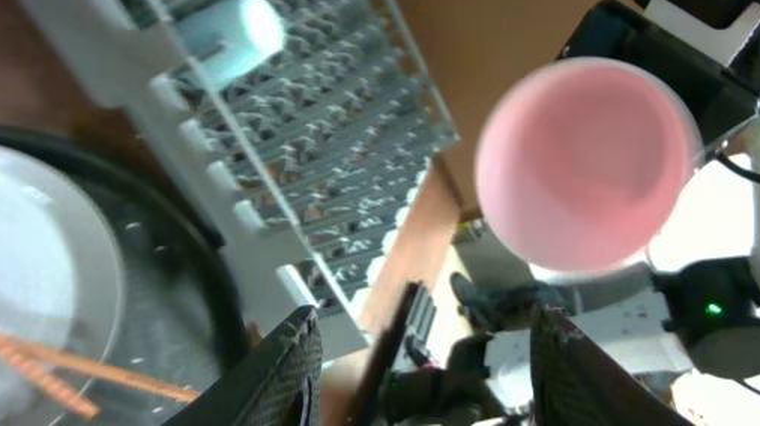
<question>I need the approach-axis distance from the fingertips to the pale round plate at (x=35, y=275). Round it.</question>
<answer>7 inches</answer>
<question>Is the target, the pale round plate, left or right of where the fingers are?</question>
<answer>left</answer>
